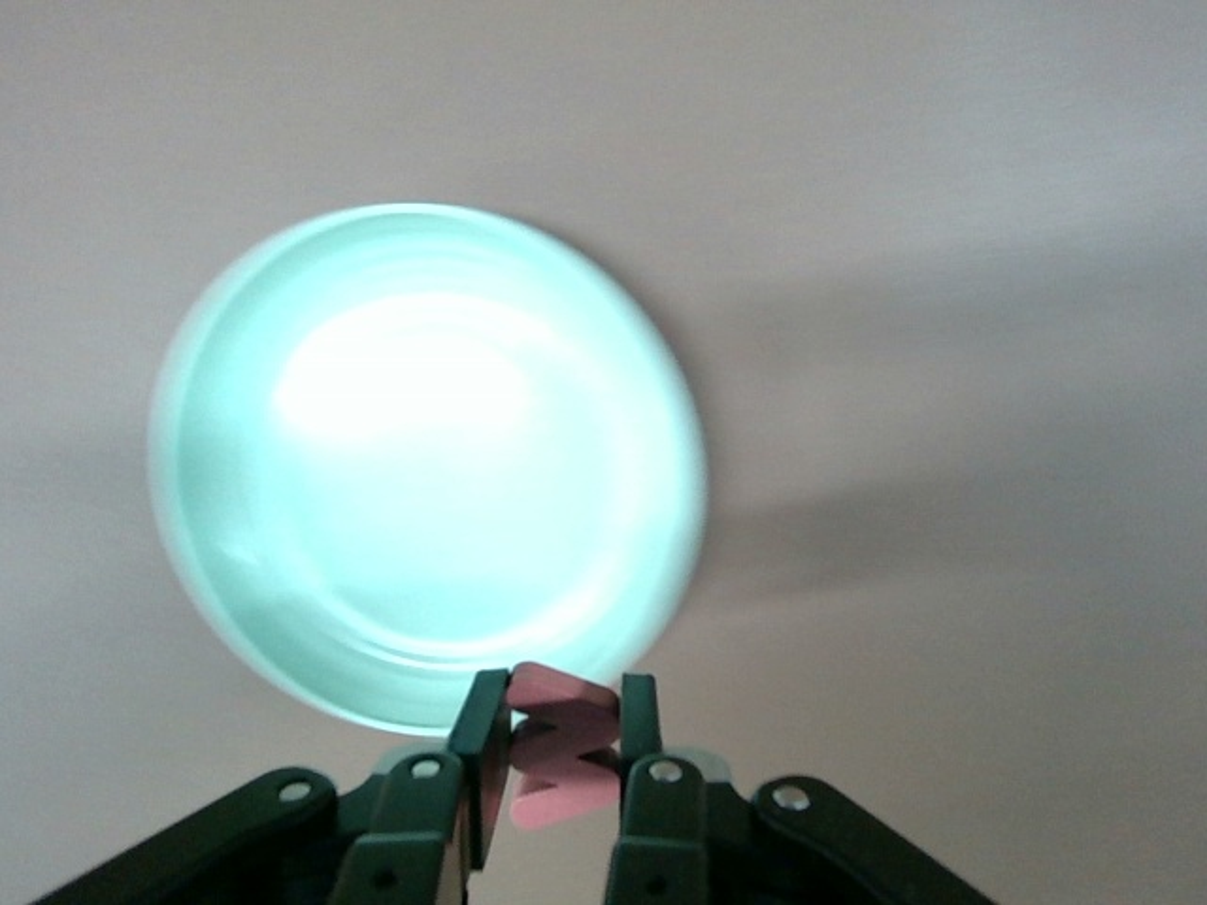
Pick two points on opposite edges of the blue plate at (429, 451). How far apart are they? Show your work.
True span ~ 20.8 cm
Opposite edges: (167, 543), (683, 379)
Span in pixels = sqrt((683 - 167)**2 + (543 - 379)**2) = 541 px
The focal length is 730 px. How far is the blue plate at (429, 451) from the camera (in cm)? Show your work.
Distance from the camera = focal length * true span / span in pixels = 730 * 20.8 / 541 = 28.1 cm
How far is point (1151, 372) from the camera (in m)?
0.27
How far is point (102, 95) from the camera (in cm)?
27.7
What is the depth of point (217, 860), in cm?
9.4
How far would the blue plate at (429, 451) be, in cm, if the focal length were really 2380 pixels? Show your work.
Distance from the camera = focal length * true span / span in pixels = 2380 * 20.8 / 541 = 91.5 cm
